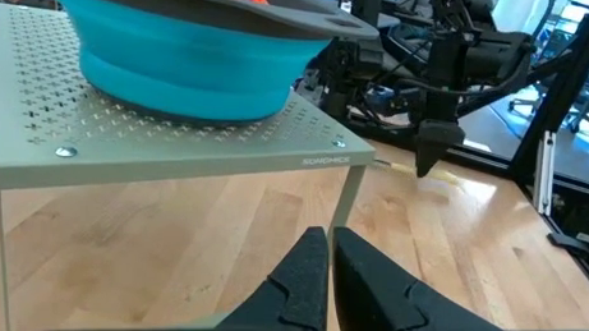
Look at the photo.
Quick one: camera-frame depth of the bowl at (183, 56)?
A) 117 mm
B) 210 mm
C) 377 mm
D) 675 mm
B
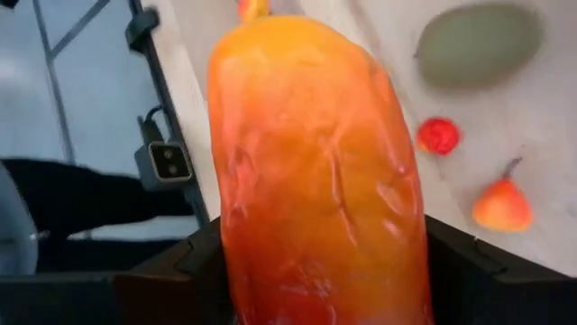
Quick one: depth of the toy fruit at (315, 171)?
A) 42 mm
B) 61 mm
B
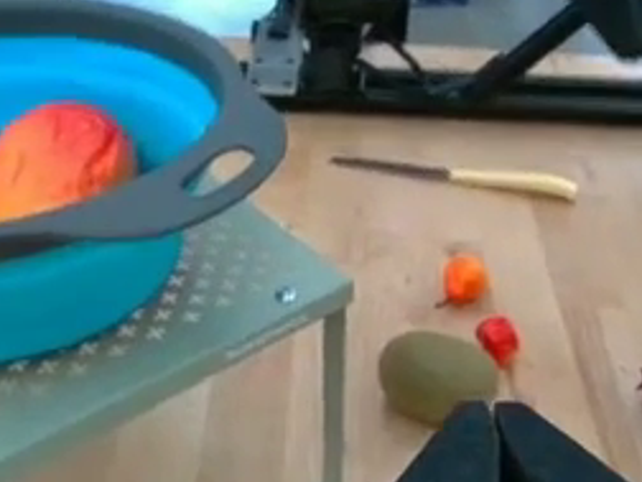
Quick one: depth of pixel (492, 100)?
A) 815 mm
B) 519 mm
A
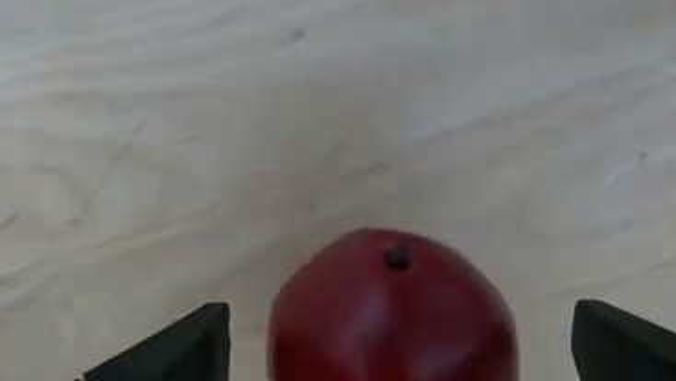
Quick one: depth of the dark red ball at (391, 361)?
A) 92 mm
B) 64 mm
A
